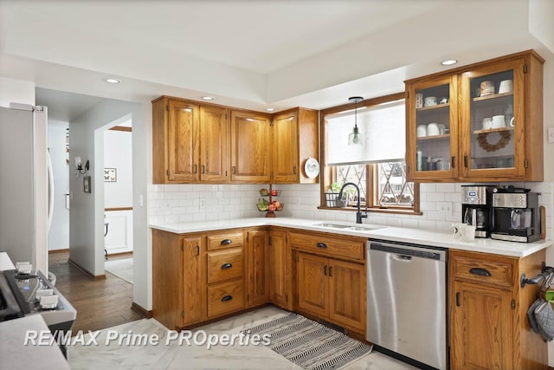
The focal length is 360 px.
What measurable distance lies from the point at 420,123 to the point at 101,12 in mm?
2521

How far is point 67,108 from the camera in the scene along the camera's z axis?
5.50 m

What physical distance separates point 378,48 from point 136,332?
129 inches

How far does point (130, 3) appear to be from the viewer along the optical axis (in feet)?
7.73

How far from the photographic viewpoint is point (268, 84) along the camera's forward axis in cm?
393

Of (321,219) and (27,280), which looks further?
(321,219)

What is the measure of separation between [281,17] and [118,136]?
564 centimetres

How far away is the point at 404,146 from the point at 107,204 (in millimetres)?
5862

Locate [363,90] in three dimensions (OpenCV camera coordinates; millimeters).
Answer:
(807, -884, 3395)

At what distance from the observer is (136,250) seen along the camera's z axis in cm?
395

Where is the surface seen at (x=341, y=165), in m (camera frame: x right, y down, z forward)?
(0.74, -0.22, 4.17)

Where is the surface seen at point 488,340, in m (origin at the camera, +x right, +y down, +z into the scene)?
(1.36, 1.00, 2.33)

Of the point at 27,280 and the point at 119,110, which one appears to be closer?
the point at 27,280

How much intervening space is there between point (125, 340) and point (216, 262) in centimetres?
103

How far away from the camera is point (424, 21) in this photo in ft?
8.49

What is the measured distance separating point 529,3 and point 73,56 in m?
3.03

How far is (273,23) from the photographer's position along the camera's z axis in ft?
8.87

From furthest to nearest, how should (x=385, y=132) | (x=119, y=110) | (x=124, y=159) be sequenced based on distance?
(x=124, y=159) → (x=119, y=110) → (x=385, y=132)

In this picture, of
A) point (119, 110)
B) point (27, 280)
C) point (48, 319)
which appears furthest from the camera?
point (119, 110)

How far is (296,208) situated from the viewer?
4574 mm

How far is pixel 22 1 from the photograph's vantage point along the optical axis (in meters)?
2.31

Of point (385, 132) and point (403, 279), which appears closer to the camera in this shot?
point (403, 279)

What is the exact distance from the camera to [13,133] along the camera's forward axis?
2277 millimetres
